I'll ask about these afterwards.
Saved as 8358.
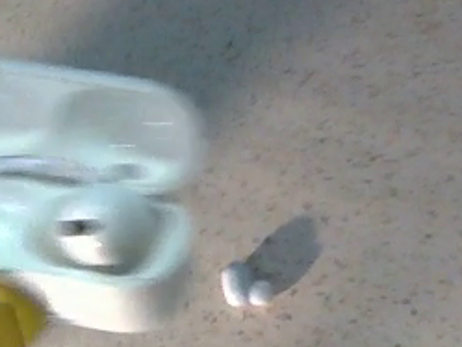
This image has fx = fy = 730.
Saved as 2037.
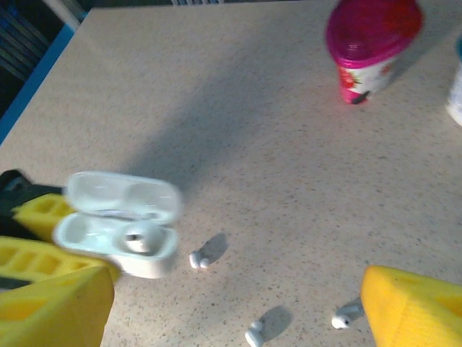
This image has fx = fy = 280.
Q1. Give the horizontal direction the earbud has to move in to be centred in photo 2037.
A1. Right

